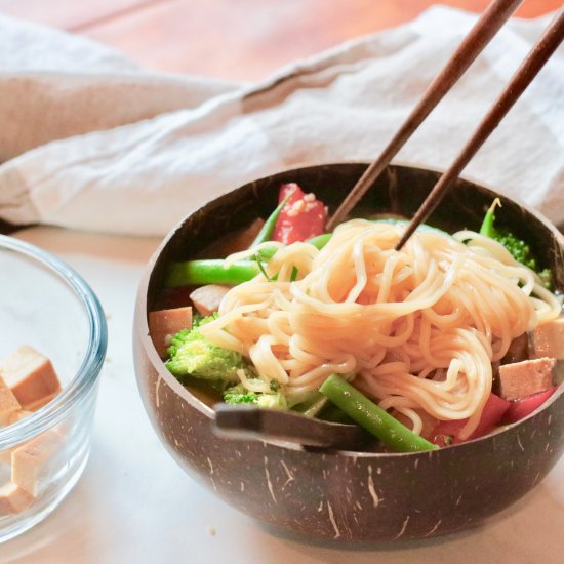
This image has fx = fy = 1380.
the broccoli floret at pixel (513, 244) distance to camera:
456 millimeters
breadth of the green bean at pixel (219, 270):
8 millimeters
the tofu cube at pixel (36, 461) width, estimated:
15 millimeters
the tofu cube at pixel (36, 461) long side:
21 millimeters
